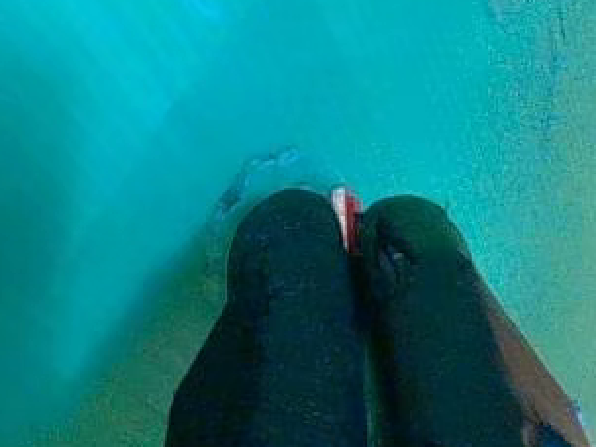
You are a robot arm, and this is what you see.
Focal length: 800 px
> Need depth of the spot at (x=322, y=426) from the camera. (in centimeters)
About 6.4 centimeters
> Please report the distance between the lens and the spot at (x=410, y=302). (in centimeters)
About 7.5 centimeters
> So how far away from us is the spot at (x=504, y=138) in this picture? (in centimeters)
About 15.2 centimeters
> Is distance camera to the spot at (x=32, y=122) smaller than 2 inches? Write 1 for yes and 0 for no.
0
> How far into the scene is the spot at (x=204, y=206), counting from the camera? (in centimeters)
About 9.8 centimeters
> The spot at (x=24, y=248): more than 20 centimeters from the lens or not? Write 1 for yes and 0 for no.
0
